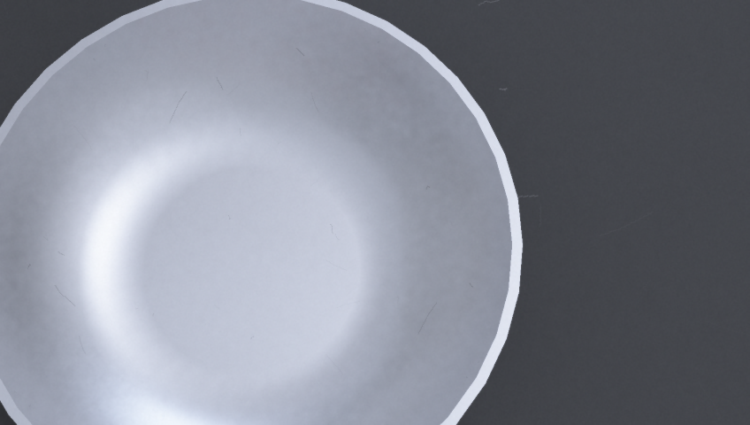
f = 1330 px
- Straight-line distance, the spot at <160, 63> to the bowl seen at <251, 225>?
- 5.8 centimetres.
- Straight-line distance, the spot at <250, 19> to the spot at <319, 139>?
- 4.4 centimetres.
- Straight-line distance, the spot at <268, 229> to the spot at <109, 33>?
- 7.8 centimetres.
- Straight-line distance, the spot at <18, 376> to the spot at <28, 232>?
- 4.7 centimetres.
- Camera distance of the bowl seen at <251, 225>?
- 41.7 centimetres.
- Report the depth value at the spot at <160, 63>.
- 41.6 centimetres.
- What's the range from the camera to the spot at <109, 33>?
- 40.3 centimetres.
